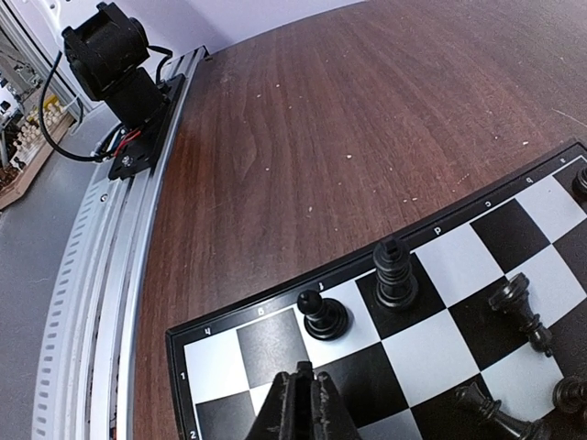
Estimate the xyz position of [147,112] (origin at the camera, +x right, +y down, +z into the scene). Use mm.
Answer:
(-177, -124, 323)

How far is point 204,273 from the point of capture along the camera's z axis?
19.4 cm

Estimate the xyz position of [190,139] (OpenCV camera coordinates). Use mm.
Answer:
(-109, -79, 298)

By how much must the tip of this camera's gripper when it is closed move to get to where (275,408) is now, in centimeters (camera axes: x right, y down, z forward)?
(-0.7, -0.6, -2.3)

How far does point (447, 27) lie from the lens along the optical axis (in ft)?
0.926

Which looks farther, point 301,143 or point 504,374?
point 301,143

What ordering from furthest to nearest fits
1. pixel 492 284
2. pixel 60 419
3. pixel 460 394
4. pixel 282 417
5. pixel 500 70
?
pixel 500 70
pixel 60 419
pixel 492 284
pixel 460 394
pixel 282 417

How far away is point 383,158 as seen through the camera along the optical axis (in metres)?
0.200

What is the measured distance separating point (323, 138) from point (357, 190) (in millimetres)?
60

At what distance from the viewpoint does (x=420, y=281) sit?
0.426 feet

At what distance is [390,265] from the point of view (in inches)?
3.99

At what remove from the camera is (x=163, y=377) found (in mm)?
159

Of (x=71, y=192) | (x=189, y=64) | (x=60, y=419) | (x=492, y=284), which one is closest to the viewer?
(x=492, y=284)

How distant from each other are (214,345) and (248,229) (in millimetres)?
81

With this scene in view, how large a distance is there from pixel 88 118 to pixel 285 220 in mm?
538

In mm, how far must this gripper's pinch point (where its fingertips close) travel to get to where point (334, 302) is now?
46

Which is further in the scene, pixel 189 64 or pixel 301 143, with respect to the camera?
pixel 189 64

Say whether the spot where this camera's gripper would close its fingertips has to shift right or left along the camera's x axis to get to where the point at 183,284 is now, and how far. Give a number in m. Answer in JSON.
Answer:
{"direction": "left", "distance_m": 0.077}

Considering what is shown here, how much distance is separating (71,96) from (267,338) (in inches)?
24.95

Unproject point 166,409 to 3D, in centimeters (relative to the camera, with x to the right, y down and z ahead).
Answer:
(-7.6, 11.1, 14.6)

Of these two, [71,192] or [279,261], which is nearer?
[279,261]

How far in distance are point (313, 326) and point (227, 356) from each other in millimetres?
49

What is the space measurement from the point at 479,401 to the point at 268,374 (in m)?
0.089

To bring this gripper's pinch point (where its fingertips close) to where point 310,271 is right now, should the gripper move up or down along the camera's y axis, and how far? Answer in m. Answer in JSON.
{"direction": "up", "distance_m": 0.028}

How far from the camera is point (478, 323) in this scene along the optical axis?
11.0 centimetres

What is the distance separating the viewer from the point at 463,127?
0.193 m

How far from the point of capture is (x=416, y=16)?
1.036 feet
